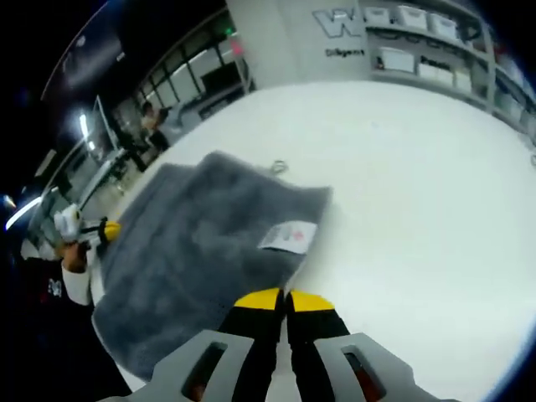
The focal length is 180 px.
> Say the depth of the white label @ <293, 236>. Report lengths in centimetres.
I'd estimate 14.5cm.
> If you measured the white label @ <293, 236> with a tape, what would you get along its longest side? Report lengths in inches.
About 1.5in, I think.
